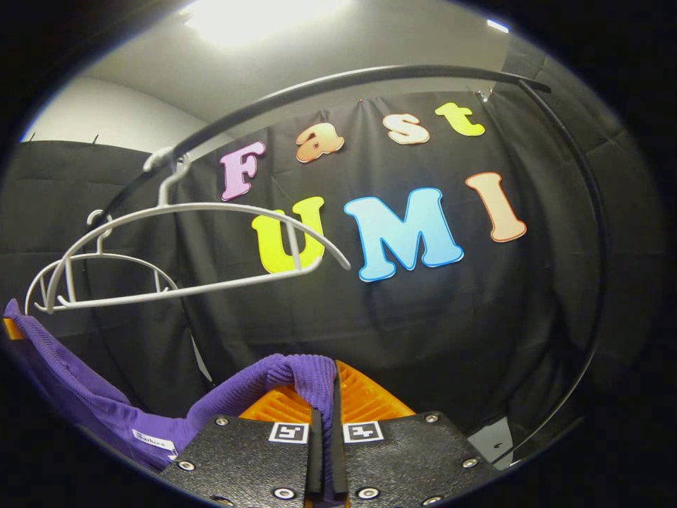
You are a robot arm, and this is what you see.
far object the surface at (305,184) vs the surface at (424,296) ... the surface at (305,184)
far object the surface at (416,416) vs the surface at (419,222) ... the surface at (419,222)
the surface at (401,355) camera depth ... 24.7 in
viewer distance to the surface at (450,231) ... 26.5 in
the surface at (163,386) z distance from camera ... 24.1 in
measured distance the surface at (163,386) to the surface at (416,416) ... 45.6 in
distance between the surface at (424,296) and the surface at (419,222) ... 10.6 in
